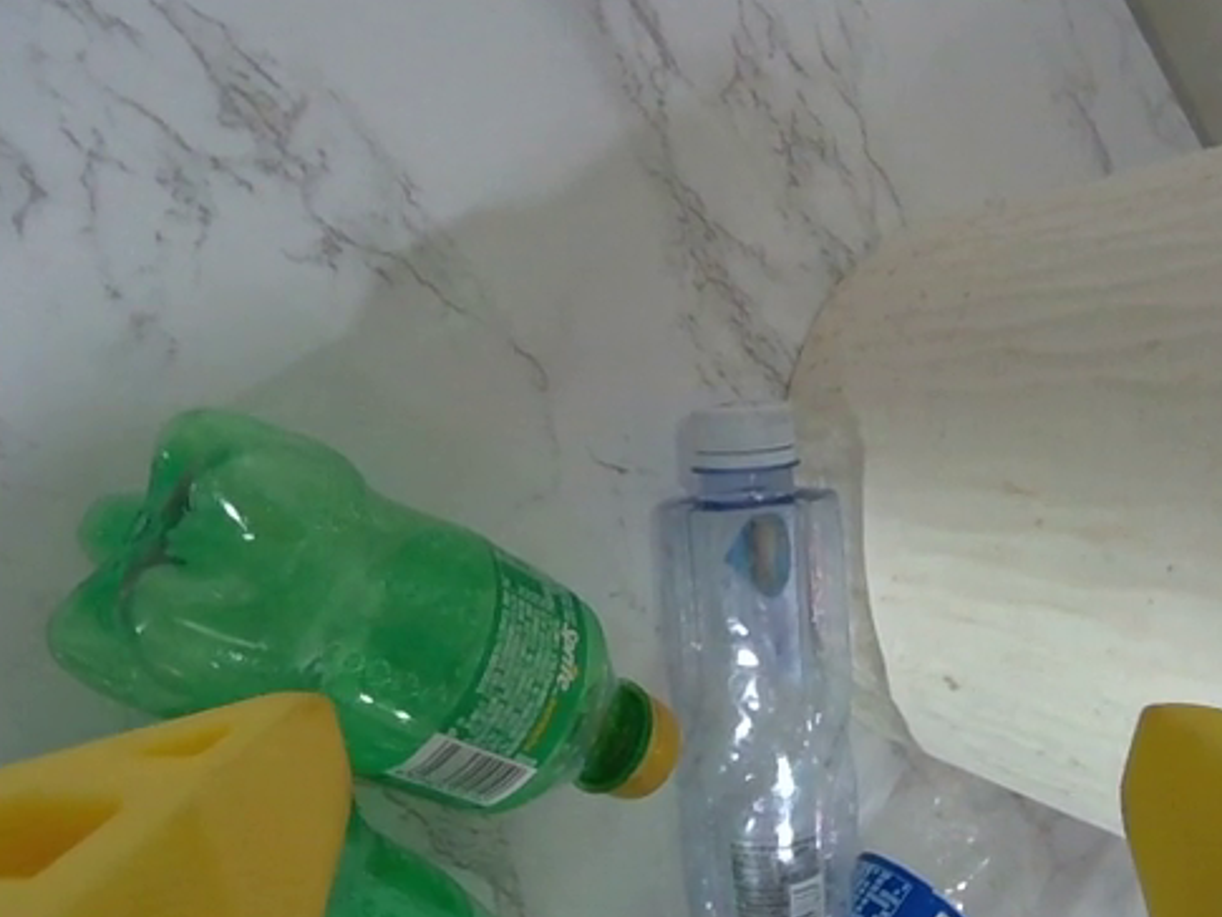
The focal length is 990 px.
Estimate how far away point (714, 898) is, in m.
0.301
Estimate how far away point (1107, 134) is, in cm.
49.1
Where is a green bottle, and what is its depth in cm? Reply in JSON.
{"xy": [260, 573], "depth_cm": 18.7}
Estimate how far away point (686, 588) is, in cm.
29.6
